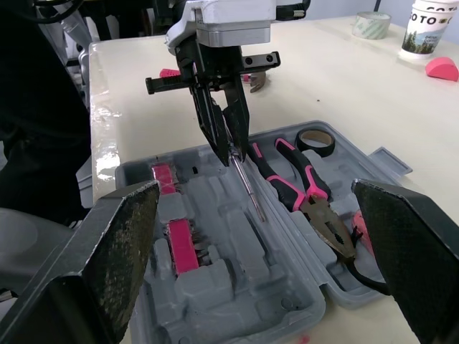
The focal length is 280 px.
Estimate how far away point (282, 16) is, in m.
0.183
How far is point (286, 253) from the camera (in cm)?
20.9
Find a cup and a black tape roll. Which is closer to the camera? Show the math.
Cup: pixel (427, 25), depth ≈ 49.3 cm
Black tape roll: pixel (314, 135), depth ≈ 31.6 cm
Comparison: 31.6 < 49.3
Answer: black tape roll
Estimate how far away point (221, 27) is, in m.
0.163
